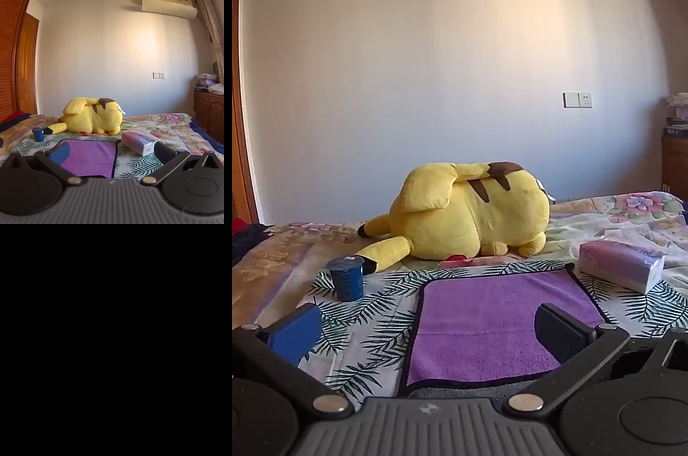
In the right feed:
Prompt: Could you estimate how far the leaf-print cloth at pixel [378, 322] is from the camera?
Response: ~491 mm.

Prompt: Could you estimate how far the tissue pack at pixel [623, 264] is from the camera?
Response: ~535 mm.

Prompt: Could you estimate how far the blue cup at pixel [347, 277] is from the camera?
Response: ~539 mm.

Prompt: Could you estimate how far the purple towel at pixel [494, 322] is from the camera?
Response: ~470 mm.

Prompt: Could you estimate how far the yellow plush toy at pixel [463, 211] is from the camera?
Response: ~757 mm.

